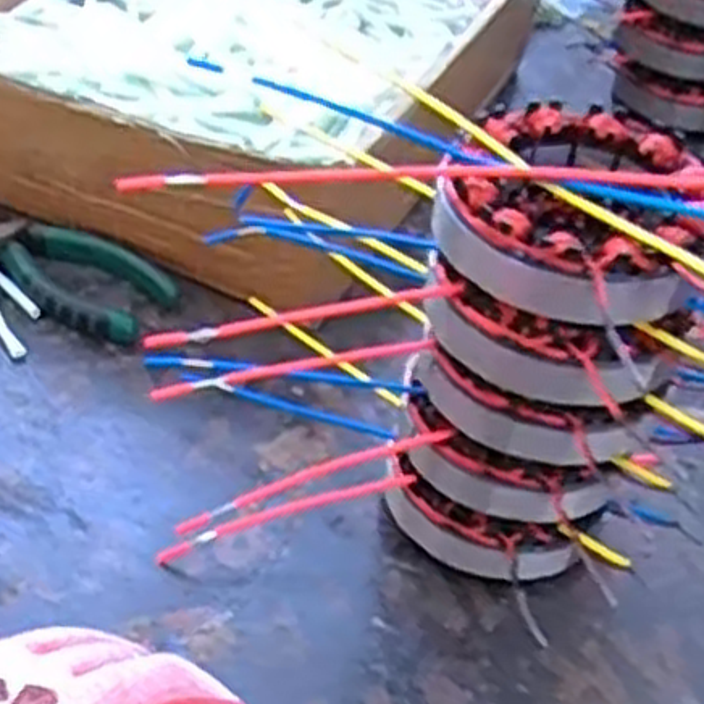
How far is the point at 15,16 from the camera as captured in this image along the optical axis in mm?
585

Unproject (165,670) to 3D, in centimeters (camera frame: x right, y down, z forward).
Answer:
(-5.4, 9.3, 33.3)

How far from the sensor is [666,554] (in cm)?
46.7

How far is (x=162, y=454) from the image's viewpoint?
1.560ft

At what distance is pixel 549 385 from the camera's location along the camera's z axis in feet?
1.22

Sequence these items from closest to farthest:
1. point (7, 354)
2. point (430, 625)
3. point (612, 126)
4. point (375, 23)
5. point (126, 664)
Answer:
point (126, 664) < point (612, 126) < point (430, 625) < point (7, 354) < point (375, 23)

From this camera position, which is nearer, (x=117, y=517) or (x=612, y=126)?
(x=612, y=126)

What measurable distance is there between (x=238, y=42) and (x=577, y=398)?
11.81 inches

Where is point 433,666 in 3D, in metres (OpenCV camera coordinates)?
(0.029, 0.113, 0.420)

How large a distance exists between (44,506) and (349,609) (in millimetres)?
127

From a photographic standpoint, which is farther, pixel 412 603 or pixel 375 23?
pixel 375 23

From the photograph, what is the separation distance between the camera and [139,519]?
450mm

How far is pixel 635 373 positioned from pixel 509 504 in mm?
78

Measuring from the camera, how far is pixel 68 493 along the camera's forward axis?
1.494 feet

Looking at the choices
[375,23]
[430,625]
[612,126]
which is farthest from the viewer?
[375,23]

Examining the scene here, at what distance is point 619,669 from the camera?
0.43m

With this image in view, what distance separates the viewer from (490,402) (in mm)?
393

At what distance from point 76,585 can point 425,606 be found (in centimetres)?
13.1

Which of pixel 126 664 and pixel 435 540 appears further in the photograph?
pixel 435 540

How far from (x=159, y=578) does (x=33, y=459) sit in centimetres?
8.0

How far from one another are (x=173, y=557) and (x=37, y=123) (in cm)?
22.6

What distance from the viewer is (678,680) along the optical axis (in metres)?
0.43

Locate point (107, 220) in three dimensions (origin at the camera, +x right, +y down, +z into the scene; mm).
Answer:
(-118, -63, 550)
